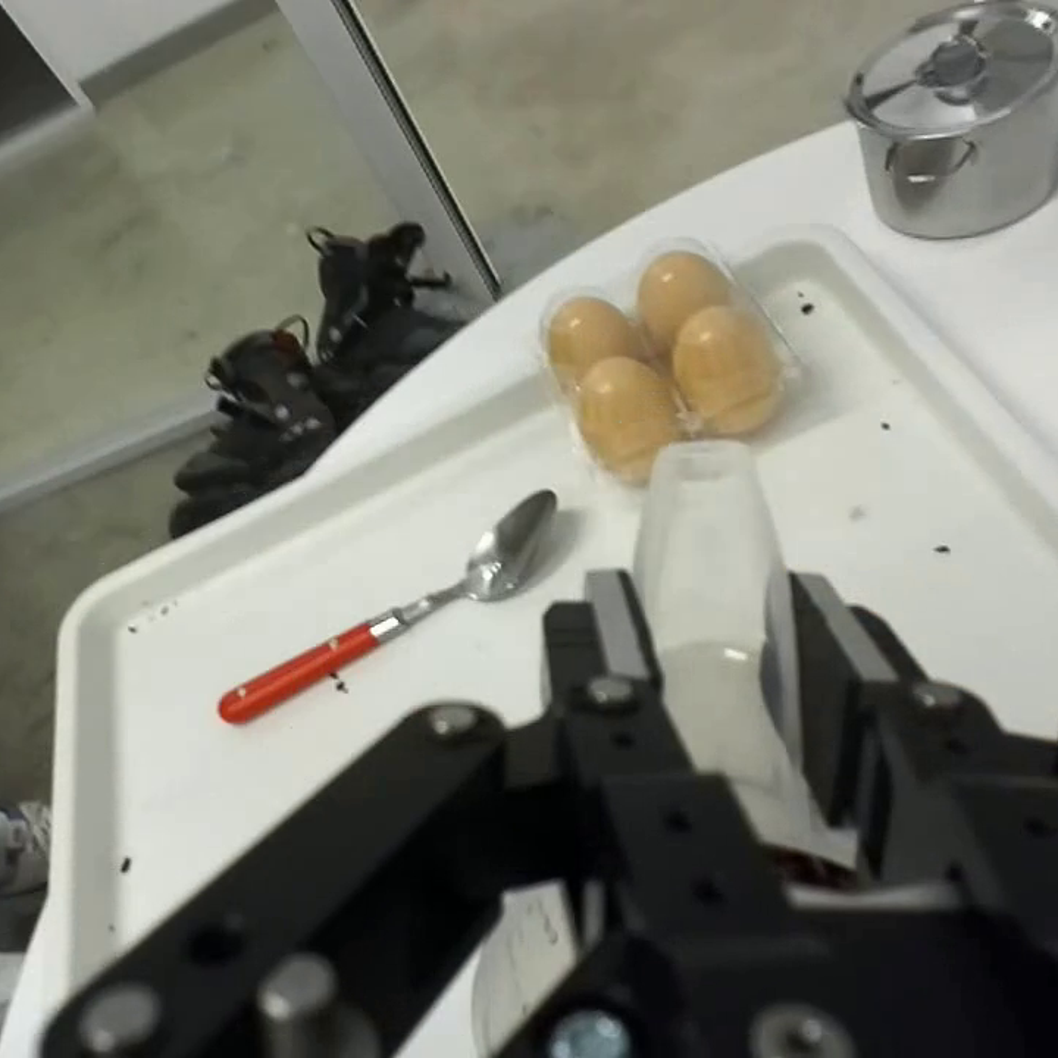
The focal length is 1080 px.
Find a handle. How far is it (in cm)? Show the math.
Location: (304, 670)
Edges: (219, 716), (375, 636)
Apparent span = sqrt((375 - 219)^2 + (716 - 636)^2) = 175 px
Real span: about 8.3 cm
Distance from the camera = focal length * real span / apparent span = 1080 * 8.3 / 175 = 51.2 cm
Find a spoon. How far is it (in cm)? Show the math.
Location: (494, 578)
Edges: (253, 719), (549, 527)
Apparent span = sqrt((549 - 253)^2 + (719 - 527)^2) = 353 px
Real span: about 16.9 cm
Distance from the camera = focal length * real span / apparent span = 1080 * 16.9 / 353 = 51.7 cm
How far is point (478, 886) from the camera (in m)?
0.12
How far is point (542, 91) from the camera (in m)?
2.31
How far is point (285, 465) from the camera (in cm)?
186.0
